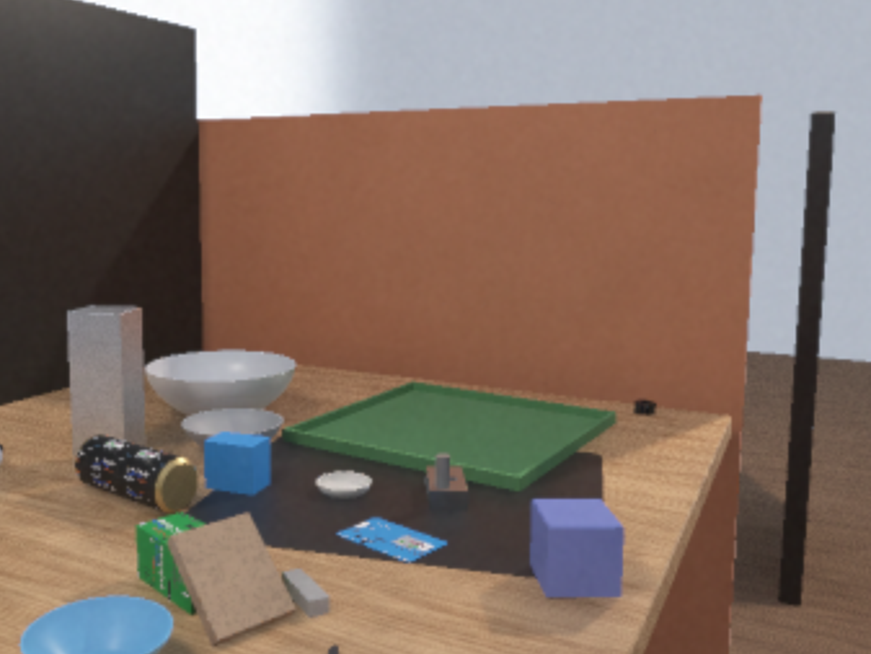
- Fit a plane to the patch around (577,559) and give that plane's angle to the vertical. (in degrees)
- 0°
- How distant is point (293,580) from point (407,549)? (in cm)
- 12.6 centimeters
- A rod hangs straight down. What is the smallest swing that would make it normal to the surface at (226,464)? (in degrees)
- 90°
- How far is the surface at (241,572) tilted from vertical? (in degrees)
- 47°
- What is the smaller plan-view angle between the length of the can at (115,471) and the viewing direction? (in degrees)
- 58°
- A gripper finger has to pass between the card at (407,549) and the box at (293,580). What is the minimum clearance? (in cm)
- 8.7 centimeters
